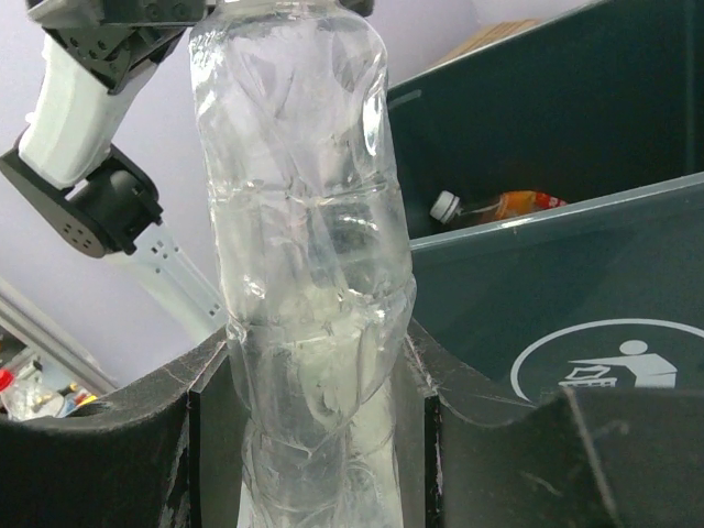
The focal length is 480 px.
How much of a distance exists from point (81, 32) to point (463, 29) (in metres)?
0.865

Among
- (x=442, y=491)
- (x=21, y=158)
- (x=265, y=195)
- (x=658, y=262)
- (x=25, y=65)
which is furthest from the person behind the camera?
(x=25, y=65)

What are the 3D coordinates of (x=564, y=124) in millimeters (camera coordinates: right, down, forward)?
(201, -131, 450)

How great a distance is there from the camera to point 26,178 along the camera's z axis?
427 mm

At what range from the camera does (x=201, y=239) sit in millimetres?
873

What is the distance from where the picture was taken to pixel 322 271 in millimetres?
107

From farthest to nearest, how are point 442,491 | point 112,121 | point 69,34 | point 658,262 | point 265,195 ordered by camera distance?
point 112,121 → point 69,34 → point 658,262 → point 265,195 → point 442,491

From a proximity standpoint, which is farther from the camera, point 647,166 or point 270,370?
point 647,166

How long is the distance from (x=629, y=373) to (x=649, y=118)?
25.6 cm

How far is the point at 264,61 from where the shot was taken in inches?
3.94

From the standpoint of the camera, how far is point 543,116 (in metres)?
0.449

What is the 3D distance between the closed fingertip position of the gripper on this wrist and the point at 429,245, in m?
0.116

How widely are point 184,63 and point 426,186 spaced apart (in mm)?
507

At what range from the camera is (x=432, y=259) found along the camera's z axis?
0.845 feet

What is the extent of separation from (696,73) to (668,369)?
26.4cm

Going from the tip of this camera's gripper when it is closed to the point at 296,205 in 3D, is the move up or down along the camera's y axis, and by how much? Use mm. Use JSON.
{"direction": "up", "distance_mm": 31}

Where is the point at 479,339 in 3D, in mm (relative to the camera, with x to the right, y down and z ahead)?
(81, 48, 307)

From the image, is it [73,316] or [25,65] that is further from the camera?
[73,316]

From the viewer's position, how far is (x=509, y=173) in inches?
19.36

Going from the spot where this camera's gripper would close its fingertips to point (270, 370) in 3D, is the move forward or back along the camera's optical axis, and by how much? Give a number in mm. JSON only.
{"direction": "back", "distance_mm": 39}

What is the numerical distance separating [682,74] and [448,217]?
9.07 inches

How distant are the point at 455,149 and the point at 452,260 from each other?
265 millimetres

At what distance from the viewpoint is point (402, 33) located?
923mm

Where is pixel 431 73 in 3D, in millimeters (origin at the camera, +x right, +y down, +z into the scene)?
(75, -179, 446)

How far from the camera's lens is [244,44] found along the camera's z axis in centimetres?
9.8

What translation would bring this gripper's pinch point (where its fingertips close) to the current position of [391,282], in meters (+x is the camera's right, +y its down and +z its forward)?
(0.017, -0.014, -0.036)

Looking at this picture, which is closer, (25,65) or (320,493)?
(320,493)
